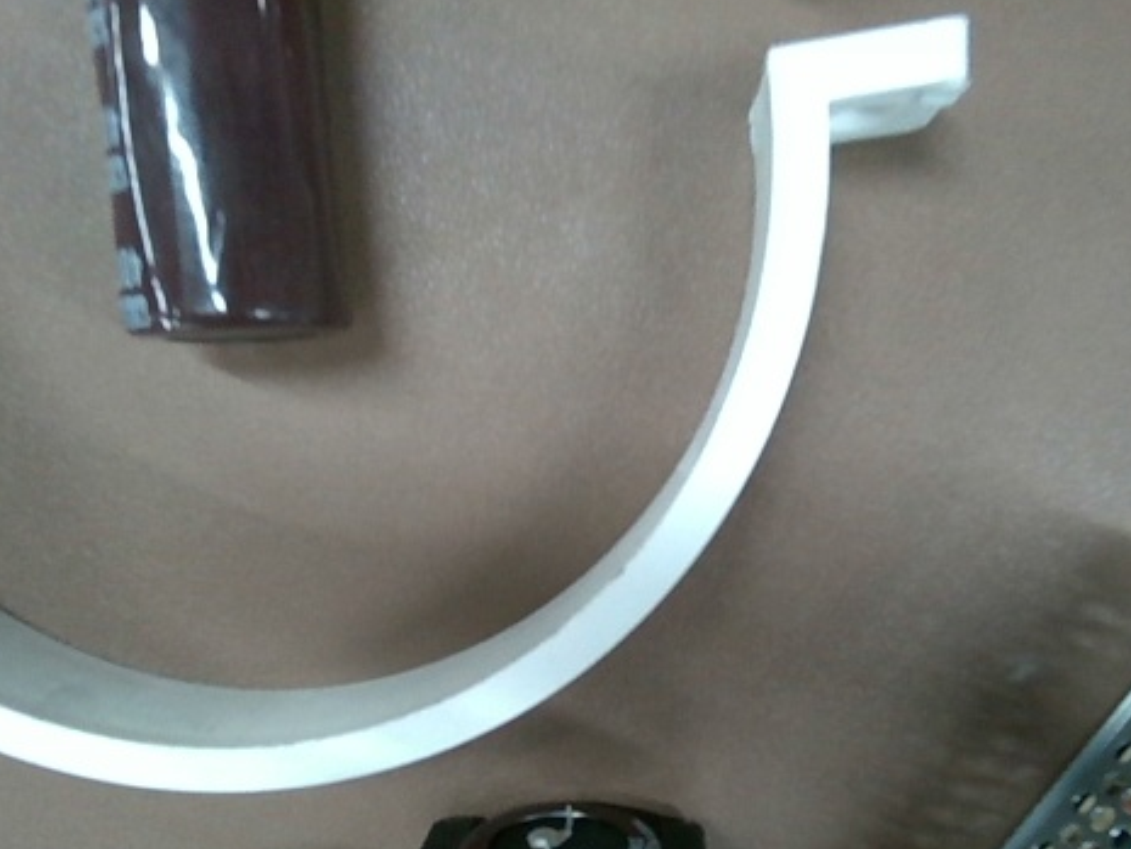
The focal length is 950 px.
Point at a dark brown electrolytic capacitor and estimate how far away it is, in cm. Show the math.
Pixel: (207, 45)
Opposite edges: (107, 156), (327, 135)
Size in the image = sqrt((327 - 107)^2 + (156 - 135)^2) = 221 px
True size ≈ 2.6 cm
Distance = focal length * true size / size in the image = 950 * 2.6 / 221 = 11.2 cm
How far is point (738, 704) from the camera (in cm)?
15.5
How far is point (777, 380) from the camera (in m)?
0.13
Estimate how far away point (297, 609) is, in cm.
15.0
